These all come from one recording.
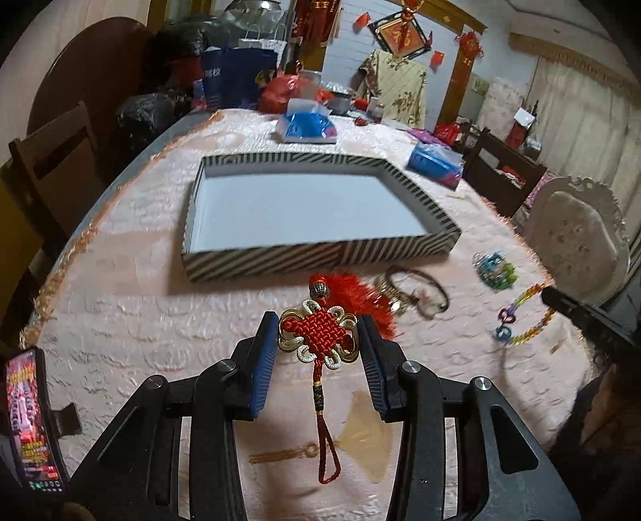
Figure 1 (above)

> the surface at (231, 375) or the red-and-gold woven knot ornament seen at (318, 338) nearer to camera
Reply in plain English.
The surface at (231, 375) is nearer the lens.
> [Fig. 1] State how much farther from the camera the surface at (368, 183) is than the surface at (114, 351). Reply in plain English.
I'd say 27 cm.
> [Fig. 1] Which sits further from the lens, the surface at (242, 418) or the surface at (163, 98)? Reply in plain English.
The surface at (163, 98), it's more distant.
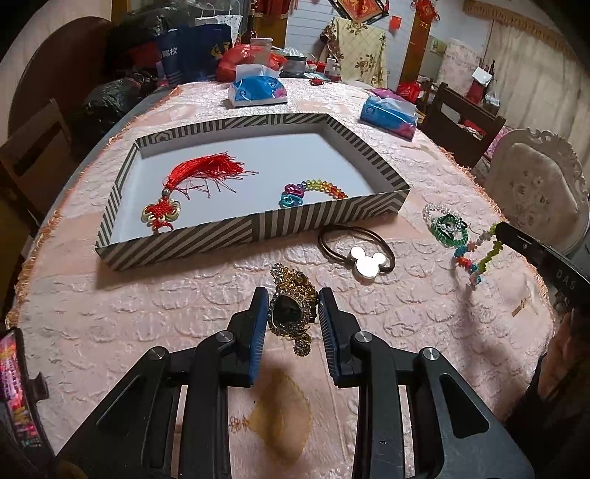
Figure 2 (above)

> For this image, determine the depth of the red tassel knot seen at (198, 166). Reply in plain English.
Depth: 27 cm.
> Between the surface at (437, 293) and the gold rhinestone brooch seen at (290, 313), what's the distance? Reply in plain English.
About 17 cm apart.
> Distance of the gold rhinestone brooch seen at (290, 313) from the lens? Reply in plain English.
Close to 11 cm.
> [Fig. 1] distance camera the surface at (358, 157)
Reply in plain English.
Roughly 40 cm from the viewpoint.
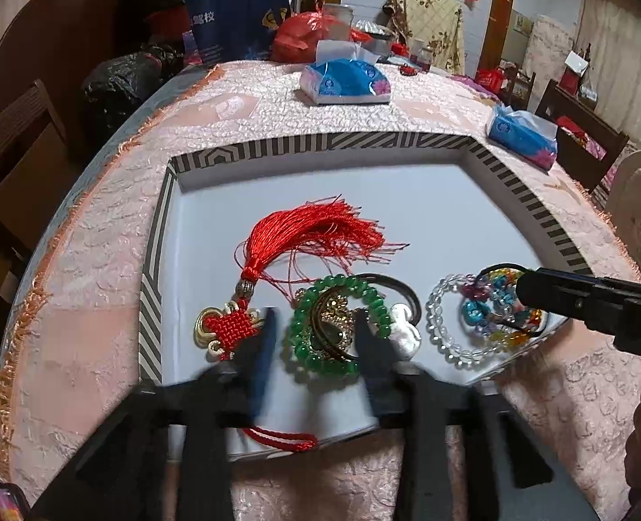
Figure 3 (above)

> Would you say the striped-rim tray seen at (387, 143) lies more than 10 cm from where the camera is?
Yes
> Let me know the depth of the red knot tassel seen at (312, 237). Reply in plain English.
Its depth is about 20 cm.
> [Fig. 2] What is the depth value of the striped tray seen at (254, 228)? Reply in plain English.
19 cm, roughly.
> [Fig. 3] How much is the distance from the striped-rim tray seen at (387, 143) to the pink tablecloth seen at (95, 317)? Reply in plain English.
Approximately 30 cm.
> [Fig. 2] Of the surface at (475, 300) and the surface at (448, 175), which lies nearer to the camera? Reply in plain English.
It looks like the surface at (475, 300) is nearer.
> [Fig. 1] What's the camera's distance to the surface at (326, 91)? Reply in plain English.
The camera is 68 cm from the surface at (326, 91).
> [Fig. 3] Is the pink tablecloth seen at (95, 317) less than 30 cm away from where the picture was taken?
Yes
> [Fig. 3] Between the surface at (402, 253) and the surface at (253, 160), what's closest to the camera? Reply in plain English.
The nearer one is the surface at (402, 253).
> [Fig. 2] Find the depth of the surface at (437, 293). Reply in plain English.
19 cm, roughly.
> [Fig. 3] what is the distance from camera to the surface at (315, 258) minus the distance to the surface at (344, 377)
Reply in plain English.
It's 5 cm farther away.
